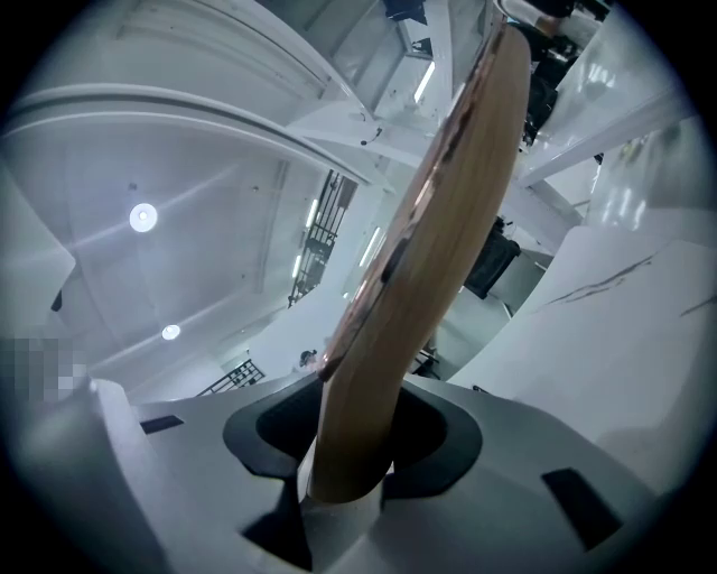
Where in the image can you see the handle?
[437,225]

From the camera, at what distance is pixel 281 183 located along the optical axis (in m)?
4.734

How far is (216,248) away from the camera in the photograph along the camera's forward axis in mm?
3898

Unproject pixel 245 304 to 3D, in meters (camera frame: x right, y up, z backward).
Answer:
(-4.148, -0.632, -5.686)

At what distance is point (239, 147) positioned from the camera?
295.1 cm

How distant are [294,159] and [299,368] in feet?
19.831

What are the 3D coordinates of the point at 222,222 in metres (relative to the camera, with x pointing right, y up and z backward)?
(-3.620, 1.751, -3.711)

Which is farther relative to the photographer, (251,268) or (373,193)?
(251,268)

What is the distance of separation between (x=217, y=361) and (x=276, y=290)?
3629 mm

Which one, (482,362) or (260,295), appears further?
(260,295)

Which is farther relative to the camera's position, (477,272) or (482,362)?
(477,272)

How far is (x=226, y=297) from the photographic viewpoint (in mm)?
4893

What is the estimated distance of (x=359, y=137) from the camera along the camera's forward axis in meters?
0.867

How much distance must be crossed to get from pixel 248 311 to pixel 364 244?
5.032m

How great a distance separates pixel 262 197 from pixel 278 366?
4802 millimetres

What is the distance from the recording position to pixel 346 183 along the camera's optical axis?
3.596 m

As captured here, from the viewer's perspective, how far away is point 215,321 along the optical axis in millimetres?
4645

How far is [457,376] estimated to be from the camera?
35.4 cm
